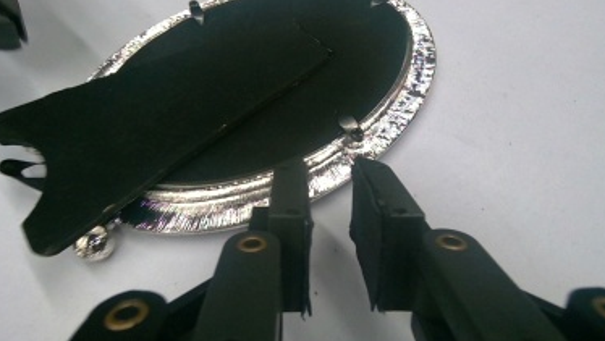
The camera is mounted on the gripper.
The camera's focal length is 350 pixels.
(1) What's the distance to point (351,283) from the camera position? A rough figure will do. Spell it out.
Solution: One hundred thirteen millimetres
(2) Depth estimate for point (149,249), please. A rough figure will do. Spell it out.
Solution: One hundred nineteen millimetres
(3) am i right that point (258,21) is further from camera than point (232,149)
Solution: Yes
